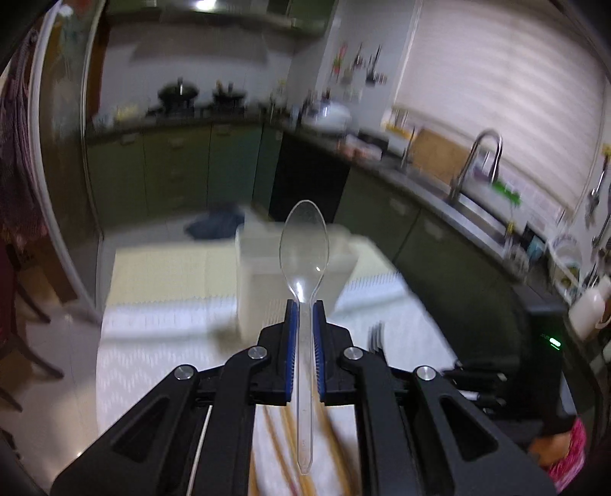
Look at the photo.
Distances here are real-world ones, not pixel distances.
d(pixel (x=285, y=154), pixel (x=200, y=216)): 86 cm
pixel (x=297, y=114) distance from viewpoint: 182 cm
camera-to-fork tines distance: 38 cm
